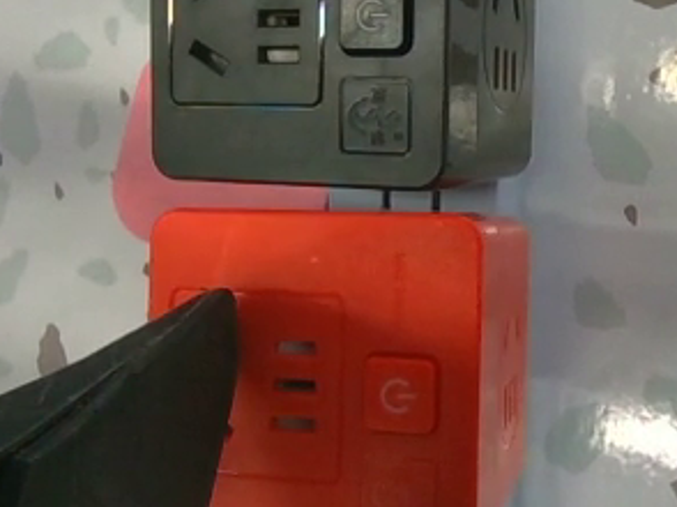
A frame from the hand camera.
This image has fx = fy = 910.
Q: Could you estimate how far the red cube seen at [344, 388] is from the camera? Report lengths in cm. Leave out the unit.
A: 15.3
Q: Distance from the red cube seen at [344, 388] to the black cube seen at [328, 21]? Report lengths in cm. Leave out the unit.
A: 6.2
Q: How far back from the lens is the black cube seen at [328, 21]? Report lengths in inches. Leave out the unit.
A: 6.2
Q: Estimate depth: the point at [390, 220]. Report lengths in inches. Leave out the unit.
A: 5.8
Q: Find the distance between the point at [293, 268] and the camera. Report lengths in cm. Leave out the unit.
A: 15.4
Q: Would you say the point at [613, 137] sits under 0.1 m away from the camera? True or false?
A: False.
